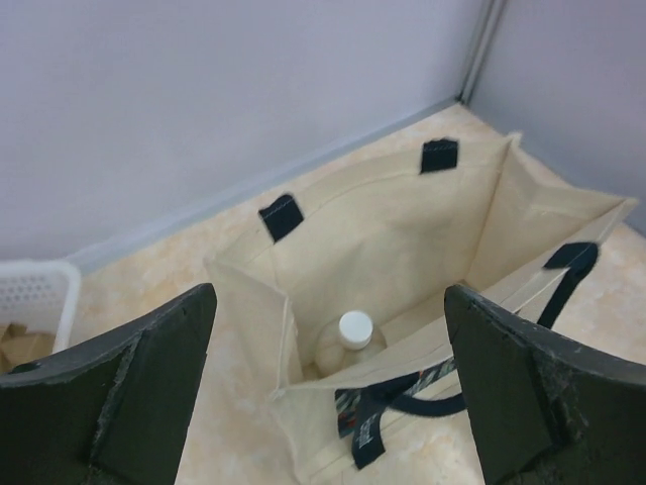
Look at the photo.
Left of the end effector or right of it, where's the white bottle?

right

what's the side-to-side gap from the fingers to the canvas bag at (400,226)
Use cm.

right by 8.2 cm

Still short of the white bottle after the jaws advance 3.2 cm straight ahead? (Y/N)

Y

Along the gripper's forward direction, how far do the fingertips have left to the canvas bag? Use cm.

23.6 cm

